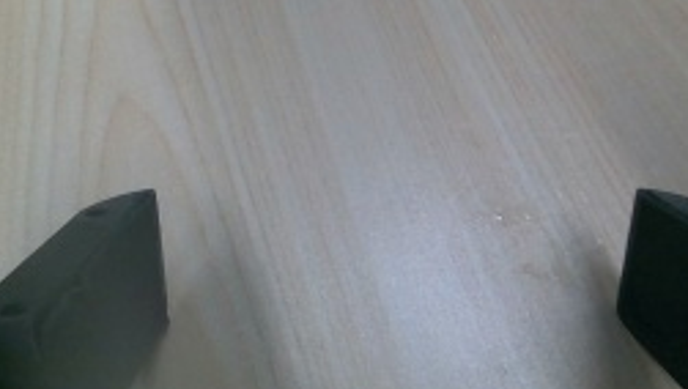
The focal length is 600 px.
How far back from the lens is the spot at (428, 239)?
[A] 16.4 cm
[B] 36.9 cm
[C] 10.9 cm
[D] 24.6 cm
[C]

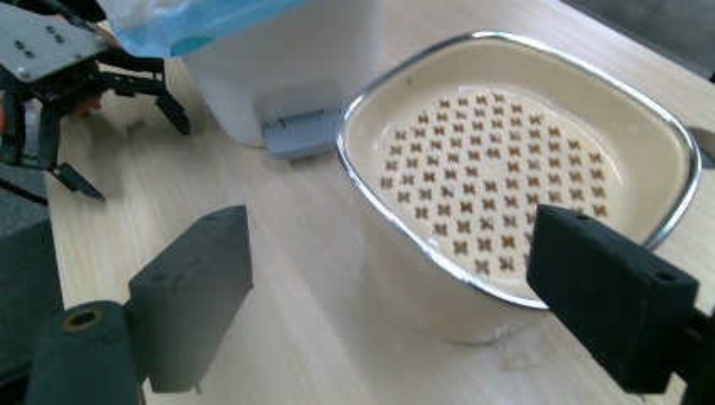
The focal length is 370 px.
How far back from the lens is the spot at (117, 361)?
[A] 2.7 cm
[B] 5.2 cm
[B]

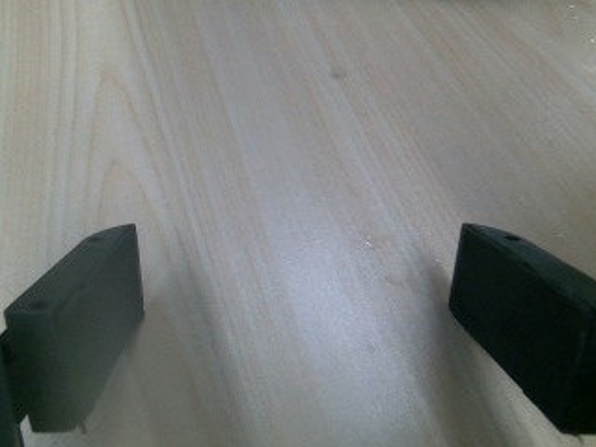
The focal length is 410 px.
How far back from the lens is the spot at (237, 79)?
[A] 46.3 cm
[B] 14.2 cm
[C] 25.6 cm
[B]

